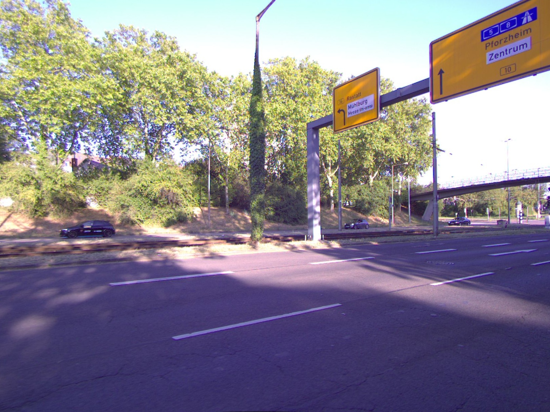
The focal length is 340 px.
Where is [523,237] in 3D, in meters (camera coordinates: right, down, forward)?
(15.33, 1.88, 21.60)

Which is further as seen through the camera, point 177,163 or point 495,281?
point 177,163

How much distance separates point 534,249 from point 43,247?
2130 centimetres

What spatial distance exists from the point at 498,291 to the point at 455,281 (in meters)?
1.06

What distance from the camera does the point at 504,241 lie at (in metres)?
18.9

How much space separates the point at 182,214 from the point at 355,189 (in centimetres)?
3450

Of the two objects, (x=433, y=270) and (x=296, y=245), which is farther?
(x=296, y=245)

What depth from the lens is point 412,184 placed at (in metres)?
75.8

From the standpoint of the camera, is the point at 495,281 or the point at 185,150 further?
the point at 185,150

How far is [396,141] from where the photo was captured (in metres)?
57.5

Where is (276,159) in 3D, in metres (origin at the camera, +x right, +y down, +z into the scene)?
(0.22, -7.30, 55.69)

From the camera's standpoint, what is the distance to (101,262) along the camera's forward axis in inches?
398

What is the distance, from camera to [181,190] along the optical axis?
3532 cm

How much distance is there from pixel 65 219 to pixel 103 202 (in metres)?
8.33

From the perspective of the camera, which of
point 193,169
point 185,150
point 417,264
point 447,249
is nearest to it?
point 417,264

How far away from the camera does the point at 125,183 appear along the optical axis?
3543 centimetres

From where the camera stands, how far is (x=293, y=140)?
4816 centimetres

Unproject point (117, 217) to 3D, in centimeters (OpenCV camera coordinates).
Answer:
(-1655, 120, 3484)

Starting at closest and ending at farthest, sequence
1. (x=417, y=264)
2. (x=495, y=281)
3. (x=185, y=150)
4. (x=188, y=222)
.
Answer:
(x=495, y=281) < (x=417, y=264) < (x=188, y=222) < (x=185, y=150)

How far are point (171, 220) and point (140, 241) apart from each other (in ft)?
64.4

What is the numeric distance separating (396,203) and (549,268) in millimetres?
61272

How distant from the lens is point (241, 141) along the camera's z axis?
52573 millimetres

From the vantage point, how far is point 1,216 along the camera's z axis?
97.0 ft
